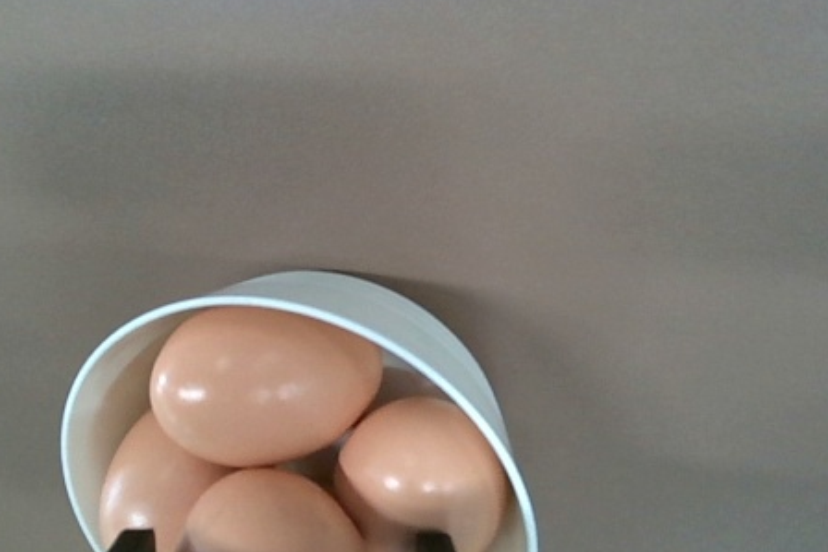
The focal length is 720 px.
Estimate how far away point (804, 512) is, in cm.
18.2
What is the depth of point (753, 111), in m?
0.148
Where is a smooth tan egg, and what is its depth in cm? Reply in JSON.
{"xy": [418, 469], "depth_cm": 16.4}
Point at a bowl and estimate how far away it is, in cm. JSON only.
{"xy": [111, 388], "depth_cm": 18.2}
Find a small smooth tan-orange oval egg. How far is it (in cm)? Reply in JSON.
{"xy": [254, 386], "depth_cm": 16.0}
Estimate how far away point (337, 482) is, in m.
0.175
